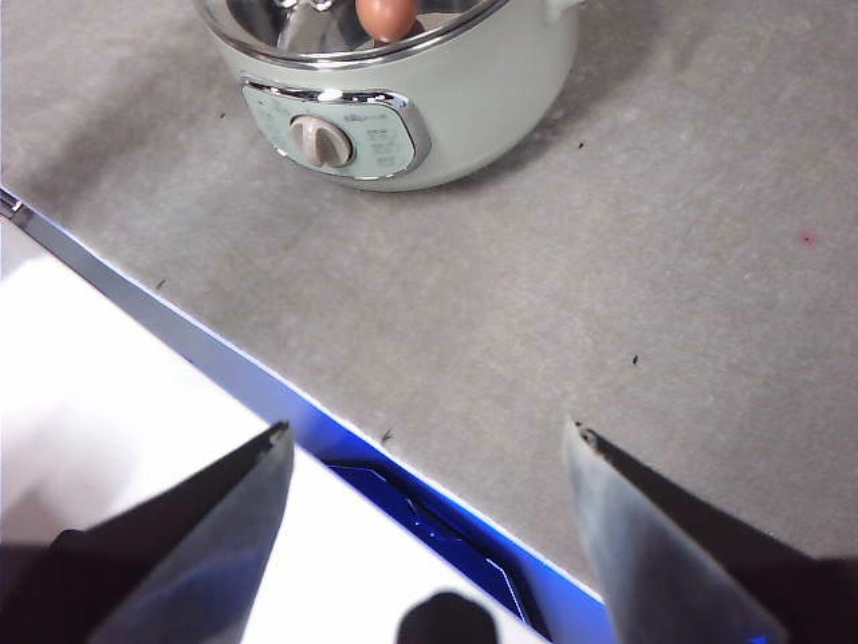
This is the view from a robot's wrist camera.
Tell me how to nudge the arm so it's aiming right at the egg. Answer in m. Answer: 0.038 meters left and 0.111 meters up
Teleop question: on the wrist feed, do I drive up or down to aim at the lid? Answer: Up
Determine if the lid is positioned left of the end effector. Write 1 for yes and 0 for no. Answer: 1
